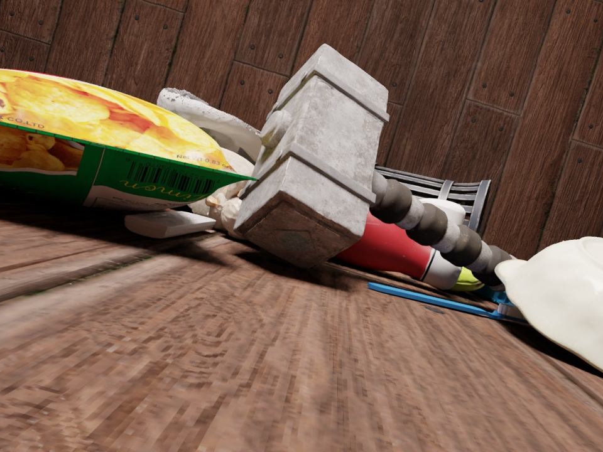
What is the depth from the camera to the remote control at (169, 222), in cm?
46.1
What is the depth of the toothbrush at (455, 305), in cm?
51.1
